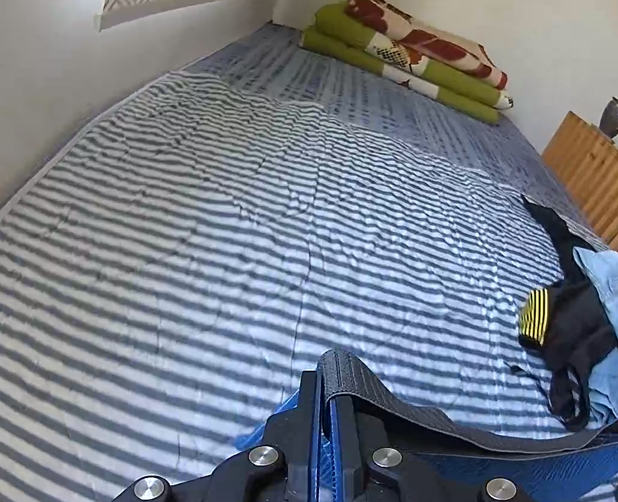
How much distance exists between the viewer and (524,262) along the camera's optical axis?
2.058 ft

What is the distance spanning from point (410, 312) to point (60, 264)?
42.9 centimetres

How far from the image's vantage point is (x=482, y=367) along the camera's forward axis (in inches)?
16.47

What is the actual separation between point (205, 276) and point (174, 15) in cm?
62.9

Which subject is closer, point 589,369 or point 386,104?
point 589,369

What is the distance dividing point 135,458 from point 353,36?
1.464m

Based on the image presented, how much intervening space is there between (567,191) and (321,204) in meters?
1.210

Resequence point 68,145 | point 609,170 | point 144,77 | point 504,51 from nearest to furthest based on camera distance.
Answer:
point 68,145
point 144,77
point 609,170
point 504,51

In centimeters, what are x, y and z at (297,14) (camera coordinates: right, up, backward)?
(-7.1, 121.1, -161.0)

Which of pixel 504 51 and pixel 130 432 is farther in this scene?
pixel 504 51

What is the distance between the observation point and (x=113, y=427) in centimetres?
25.6

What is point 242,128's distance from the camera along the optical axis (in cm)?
67.2

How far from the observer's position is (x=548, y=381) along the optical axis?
43.3 cm

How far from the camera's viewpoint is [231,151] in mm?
598

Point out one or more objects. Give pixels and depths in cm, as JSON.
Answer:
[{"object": "striped bed", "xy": [202, 248], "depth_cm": 43.2}]

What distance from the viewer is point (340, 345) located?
38.6 centimetres

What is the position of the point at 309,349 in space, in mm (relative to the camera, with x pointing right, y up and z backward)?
(1, -102, -372)

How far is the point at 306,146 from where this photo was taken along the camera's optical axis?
27.02 inches
